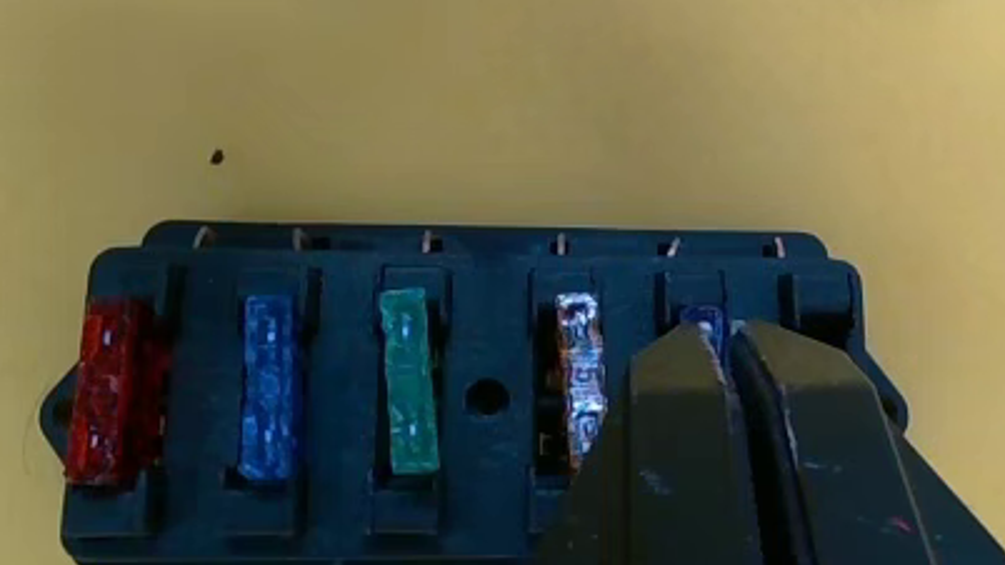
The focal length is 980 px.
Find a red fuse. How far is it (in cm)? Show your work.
Position in the image: (113, 448)
Edges: (108, 485), (132, 301)
Size in pixels = √((132 − 108)² + (485 − 301)²) = 186 px
Real size ≈ 2.0 cm
Distance from the camera = focal length × real size / size in pixels = 980 × 2.0 / 186 = 10.5 cm
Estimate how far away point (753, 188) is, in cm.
14.8
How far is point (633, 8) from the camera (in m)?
0.153
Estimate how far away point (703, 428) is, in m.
0.073
